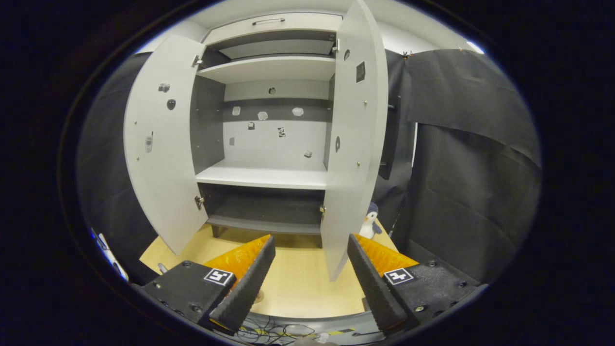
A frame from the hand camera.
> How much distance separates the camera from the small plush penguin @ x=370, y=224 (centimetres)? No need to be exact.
57cm
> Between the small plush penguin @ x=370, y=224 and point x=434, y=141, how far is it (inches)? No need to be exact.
25in
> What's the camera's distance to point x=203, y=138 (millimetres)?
494mm
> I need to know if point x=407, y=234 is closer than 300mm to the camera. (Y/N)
N
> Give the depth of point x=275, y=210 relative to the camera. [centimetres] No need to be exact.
65cm
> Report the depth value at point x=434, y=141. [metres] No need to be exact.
0.64m
